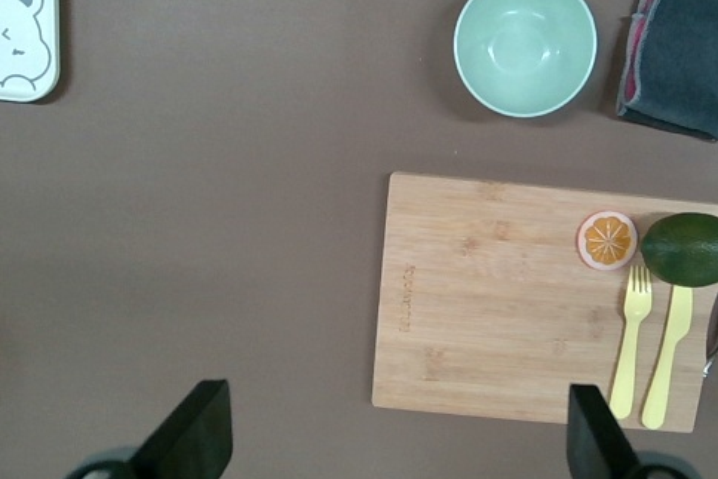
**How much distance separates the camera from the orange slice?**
54.0 centimetres

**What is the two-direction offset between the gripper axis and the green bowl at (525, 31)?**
right: 8.9 centimetres and up: 15.9 centimetres

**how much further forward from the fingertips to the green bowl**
36.9 centimetres

